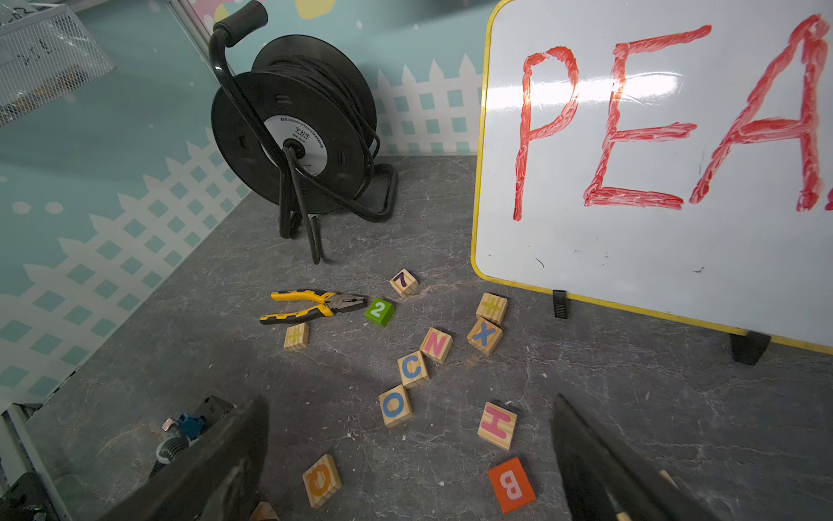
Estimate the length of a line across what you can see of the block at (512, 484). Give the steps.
True span: about 3.0 cm
Endpoints: (495, 493), (527, 478)
Apparent span = sqrt((527 - 495)^2 + (493 - 478)^2) = 35 px
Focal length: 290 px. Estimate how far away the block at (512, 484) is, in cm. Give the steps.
Distance = focal length * true span / apparent span = 290 * 3.0 / 35 = 24.9 cm
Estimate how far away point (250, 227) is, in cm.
67.1
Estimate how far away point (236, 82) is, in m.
0.366
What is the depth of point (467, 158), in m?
0.588
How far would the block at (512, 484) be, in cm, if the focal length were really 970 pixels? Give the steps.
Distance = focal length * true span / apparent span = 970 * 3.0 / 35 = 83.1 cm
